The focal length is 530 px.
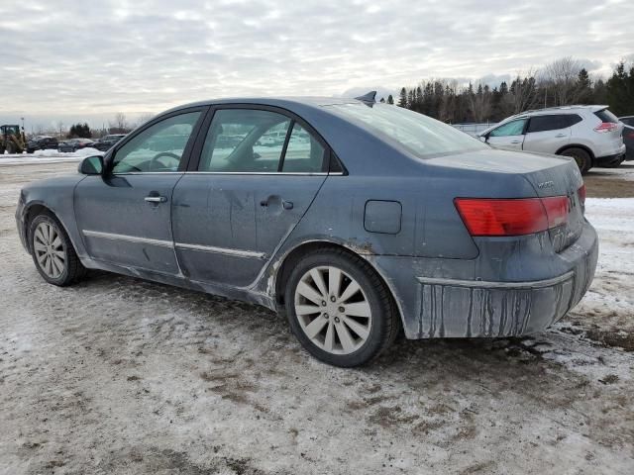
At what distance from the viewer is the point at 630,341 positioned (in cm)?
320

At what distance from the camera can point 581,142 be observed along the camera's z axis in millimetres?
11617

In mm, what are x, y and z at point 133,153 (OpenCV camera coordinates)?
(-1394, -635, 4012)

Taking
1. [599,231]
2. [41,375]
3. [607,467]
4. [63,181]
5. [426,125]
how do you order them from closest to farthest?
[607,467] → [41,375] → [426,125] → [63,181] → [599,231]

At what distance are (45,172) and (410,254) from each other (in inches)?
783

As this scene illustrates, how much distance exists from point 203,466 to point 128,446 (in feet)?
1.26

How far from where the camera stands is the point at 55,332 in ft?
11.6

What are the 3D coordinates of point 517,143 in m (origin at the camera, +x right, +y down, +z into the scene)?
(4.63, -2.16, 12.20)

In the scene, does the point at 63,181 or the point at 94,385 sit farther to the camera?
the point at 63,181

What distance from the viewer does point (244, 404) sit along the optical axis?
2.63m

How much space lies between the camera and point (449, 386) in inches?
108

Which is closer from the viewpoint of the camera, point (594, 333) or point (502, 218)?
point (502, 218)

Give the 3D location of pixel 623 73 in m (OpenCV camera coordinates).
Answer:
(27.88, -14.91, 48.09)

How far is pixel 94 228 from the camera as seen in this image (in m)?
4.11

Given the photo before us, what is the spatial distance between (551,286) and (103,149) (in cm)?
4118

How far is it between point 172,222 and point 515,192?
2.18 metres

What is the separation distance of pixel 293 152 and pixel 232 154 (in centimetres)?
52

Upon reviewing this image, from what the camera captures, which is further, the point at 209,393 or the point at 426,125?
the point at 426,125

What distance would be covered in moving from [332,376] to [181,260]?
135 centimetres

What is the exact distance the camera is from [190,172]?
353cm

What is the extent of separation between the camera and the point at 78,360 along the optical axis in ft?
10.3

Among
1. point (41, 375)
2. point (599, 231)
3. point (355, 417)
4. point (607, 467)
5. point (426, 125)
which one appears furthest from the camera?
point (599, 231)

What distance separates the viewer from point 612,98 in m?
47.4
